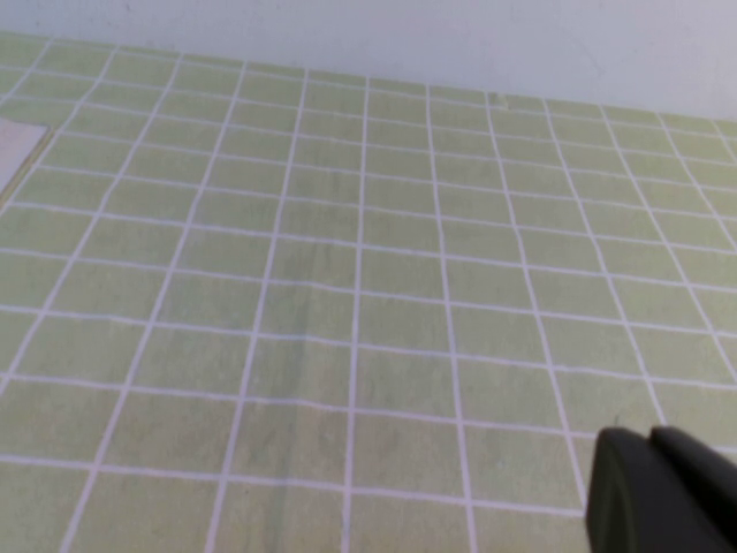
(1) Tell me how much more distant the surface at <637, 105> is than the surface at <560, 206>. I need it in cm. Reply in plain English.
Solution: Close to 12.7 cm.
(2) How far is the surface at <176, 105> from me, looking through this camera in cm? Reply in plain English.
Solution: It's roughly 48.4 cm from the lens.
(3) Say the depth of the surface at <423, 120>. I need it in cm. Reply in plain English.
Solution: 51.9 cm from the camera.
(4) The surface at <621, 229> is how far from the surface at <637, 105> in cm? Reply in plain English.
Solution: Somewhere around 19.0 cm.
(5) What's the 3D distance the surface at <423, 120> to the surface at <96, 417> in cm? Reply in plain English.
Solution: 33.2 cm
